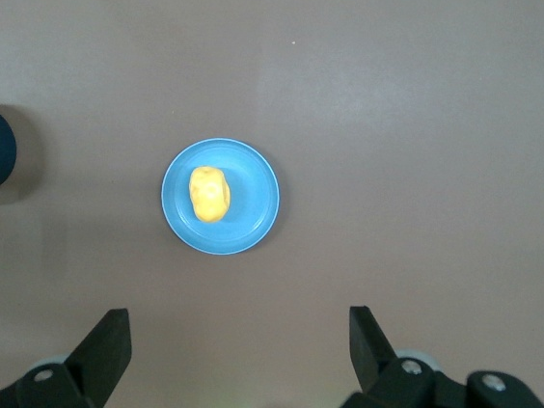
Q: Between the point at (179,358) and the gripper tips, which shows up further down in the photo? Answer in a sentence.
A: In the photo, the point at (179,358) appears further down.
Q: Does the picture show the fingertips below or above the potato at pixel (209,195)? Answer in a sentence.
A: In the picture, the fingertips are below the potato at pixel (209,195).
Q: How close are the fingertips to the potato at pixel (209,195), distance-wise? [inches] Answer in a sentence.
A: Measured at the fingertips, my distance to the potato at pixel (209,195) is 17.1 inches.
